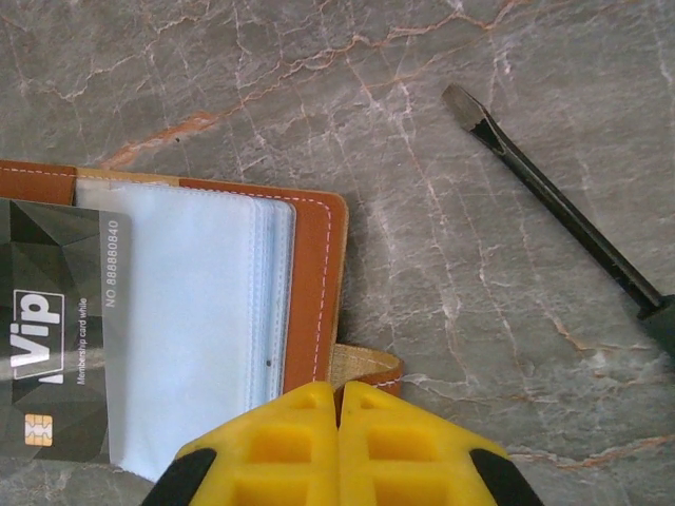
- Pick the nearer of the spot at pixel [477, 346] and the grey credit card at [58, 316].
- Of the spot at pixel [477, 346] and the grey credit card at [58, 316], nearest the camera position is the spot at pixel [477, 346].
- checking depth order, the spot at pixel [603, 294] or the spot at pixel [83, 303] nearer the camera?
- Between the spot at pixel [83, 303] and the spot at pixel [603, 294], the nearer to the camera turns out to be the spot at pixel [603, 294].
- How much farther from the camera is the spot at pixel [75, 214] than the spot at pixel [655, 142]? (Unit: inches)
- The depth gap between the spot at pixel [655, 142] and the farther spot at pixel [75, 214] is 1.4 inches.
